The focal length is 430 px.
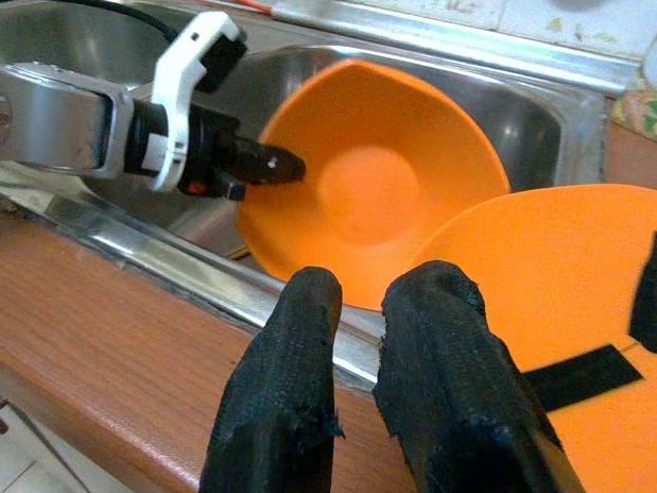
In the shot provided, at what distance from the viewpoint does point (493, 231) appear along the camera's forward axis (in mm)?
226

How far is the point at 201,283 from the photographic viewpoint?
0.211 m

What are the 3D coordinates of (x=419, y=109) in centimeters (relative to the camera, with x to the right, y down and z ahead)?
(6.9, -10.3, 32.0)

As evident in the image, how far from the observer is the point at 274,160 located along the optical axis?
31.7 centimetres

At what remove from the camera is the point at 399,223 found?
36.8 cm

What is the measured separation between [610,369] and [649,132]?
11.83 inches

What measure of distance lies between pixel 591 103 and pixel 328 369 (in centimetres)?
46.4

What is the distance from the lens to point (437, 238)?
21.1 cm

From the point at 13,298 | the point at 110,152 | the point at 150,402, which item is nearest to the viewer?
the point at 150,402

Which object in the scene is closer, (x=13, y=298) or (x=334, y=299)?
(x=334, y=299)

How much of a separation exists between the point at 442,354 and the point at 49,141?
0.245m

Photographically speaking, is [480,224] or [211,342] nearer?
[211,342]

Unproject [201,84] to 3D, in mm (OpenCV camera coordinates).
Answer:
(-82, -105, 274)

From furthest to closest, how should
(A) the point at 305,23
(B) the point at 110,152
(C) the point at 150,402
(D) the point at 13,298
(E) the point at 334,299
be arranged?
(A) the point at 305,23, (B) the point at 110,152, (D) the point at 13,298, (C) the point at 150,402, (E) the point at 334,299

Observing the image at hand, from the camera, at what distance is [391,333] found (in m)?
0.089

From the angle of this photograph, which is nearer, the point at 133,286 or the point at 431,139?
the point at 133,286

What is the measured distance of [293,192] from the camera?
0.358m

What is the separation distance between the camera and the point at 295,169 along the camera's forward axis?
13.34 inches

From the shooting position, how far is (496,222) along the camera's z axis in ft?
0.752

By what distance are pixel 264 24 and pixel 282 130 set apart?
31.1 cm

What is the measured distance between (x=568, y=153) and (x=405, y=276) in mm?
315

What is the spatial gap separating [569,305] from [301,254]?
207 mm

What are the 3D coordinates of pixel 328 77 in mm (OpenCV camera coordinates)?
(0, -123, 309)
